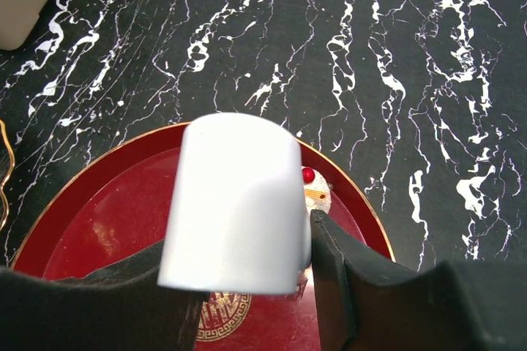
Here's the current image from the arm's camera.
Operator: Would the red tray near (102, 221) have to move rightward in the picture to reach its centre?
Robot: Yes
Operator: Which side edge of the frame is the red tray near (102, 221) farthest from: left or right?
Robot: Right
